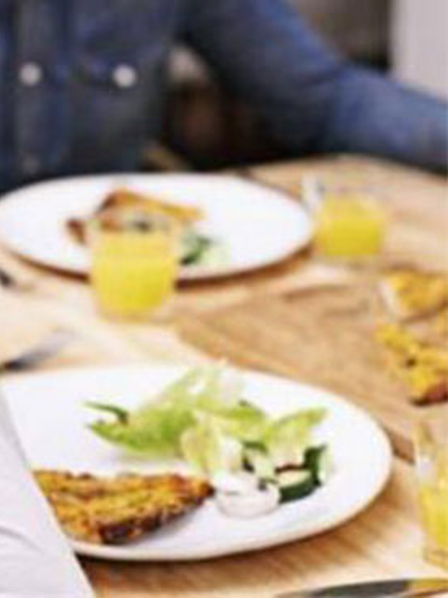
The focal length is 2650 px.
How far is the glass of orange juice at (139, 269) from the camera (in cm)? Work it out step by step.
Endpoints: (89, 274), (177, 274)
True span ≈ 6.9 cm
Span in the image = 177 - 89 = 88 px
Depth = focal length × true span / span in the image = 2650 × 6.9 / 88 = 207.8 cm
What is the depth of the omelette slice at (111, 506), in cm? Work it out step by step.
Endpoints: (39, 486), (212, 493)
True span ≈ 11.1 cm
Span in the image = √((212 - 39)² + (493 - 486)²) = 173 px
Depth = focal length × true span / span in the image = 2650 × 11.1 / 173 = 170.0 cm
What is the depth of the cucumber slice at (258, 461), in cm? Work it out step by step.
Endpoints: (248, 448), (270, 479)
True span ≈ 2.5 cm
Span in the image = √((270 - 248)² + (479 - 448)²) = 38 px
Depth = focal length × true span / span in the image = 2650 × 2.5 / 38 = 174.3 cm
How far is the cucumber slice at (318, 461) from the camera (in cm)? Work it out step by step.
Endpoints: (319, 444), (319, 485)
True span ≈ 2.7 cm
Span in the image = 485 - 444 = 41 px
Depth = focal length × true span / span in the image = 2650 × 2.7 / 41 = 174.5 cm
